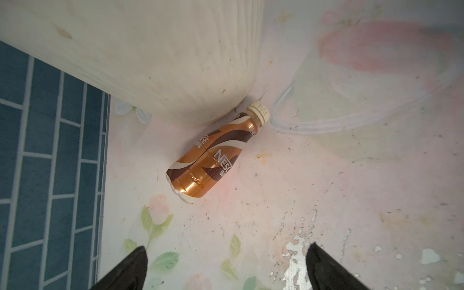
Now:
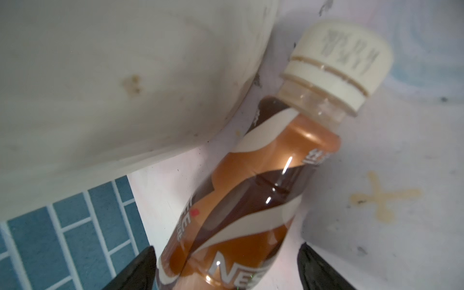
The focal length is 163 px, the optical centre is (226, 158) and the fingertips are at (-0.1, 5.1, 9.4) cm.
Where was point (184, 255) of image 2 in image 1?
[201, 151]
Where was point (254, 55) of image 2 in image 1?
[238, 101]
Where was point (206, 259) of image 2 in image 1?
[214, 151]
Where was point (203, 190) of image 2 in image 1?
[214, 132]
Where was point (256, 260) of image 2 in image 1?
[230, 156]
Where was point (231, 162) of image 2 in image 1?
[228, 126]
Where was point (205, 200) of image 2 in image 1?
[216, 134]
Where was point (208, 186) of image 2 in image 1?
[217, 131]
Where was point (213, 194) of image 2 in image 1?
[220, 133]
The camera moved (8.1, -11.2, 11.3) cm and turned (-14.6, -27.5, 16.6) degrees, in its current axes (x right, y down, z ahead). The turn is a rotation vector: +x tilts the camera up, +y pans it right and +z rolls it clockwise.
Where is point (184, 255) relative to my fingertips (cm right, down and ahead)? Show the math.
Same point in image 1: (201, 151)
Lens distortion: small
Corrected for the turn = (201, 151) rotated by (14.6, 27.5, -16.6) degrees = (274, 103)
Shift in y = 103 − 255 = -152 px
Pixels from centre = 103 − 158 = -55 px
Depth = (focal length × move down − pixels from centre × move ahead) / shift = (163 × (-11.2) − (-55) × 11.3) / (-152) = (-1825.6 − (-621.5)) / (-152) = -1204.1 / (-152) = 7.9 cm
Right of the camera ≈ -2.0 cm
Down from the camera ≈ 4.4 cm
From the fingertips = (right, down, depth) − fingertips = (-2.0, 4.4, 7.9) − (-0.1, 5.1, 9.4) = (-1.9, -0.7, -1.5) cm
Would closing now pinch that exact spot? maybe
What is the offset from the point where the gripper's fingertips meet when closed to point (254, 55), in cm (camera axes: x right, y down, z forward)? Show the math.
Same point in image 1: (238, 101)
Lens distortion: small, but non-square pixels can throw off triangulation
Depth ≈ 8.3 cm
Right of the camera ≈ 1.5 cm
Down from the camera ≈ -4.9 cm
From the fingertips = (right, down, depth) − fingertips = (1.5, -4.9, 8.3) − (-0.1, 5.1, 9.4) = (1.6, -10.0, -1.1) cm
Would closing now pinch that exact spot? no
